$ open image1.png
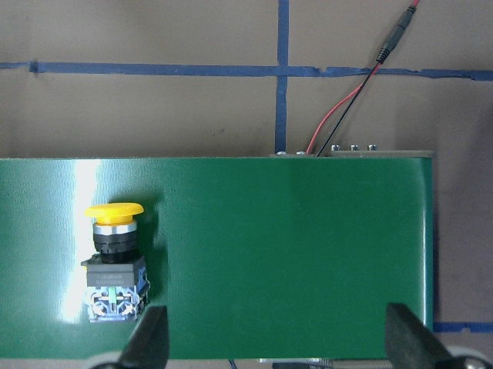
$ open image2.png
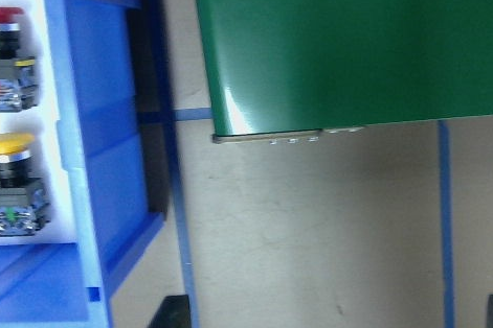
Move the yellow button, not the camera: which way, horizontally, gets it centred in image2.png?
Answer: right
